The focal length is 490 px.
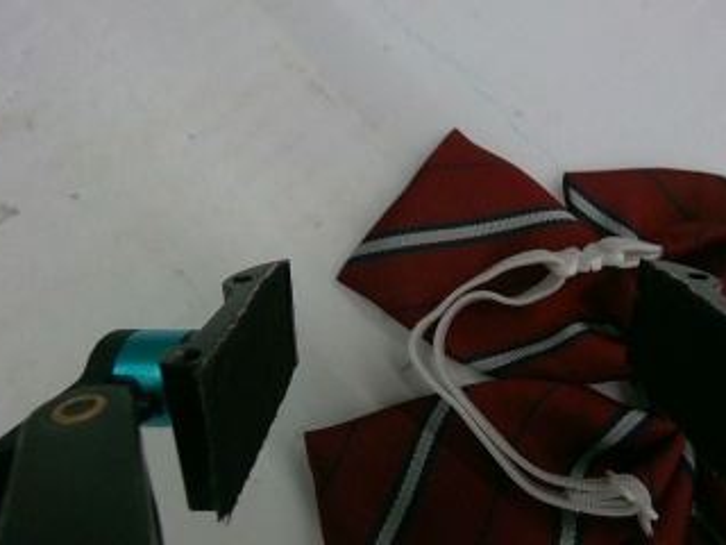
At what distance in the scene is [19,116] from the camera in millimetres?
166

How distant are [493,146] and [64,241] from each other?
0.431 feet

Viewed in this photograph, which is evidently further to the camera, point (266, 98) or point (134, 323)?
point (266, 98)

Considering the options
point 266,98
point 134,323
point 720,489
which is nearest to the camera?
point 720,489

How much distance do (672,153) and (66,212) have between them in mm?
188

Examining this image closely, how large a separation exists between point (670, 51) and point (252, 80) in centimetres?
14.3

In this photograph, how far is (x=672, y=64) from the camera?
159 millimetres

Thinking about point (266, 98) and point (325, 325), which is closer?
point (325, 325)

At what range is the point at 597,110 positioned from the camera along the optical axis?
15.5cm

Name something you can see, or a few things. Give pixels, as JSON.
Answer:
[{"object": "red striped bow tie", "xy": [520, 330]}]

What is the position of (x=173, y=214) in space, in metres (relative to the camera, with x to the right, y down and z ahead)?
(-0.056, -0.017, 0.152)

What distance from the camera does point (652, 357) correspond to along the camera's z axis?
8.8 cm

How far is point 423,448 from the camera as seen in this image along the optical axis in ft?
0.399

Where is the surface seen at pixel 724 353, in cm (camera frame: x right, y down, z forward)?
(5.5, 1.2, 7.0)

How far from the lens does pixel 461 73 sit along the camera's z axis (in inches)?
6.36

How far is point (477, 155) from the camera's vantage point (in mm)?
145

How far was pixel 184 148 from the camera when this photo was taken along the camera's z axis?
159 mm

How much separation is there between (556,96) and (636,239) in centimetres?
5.7
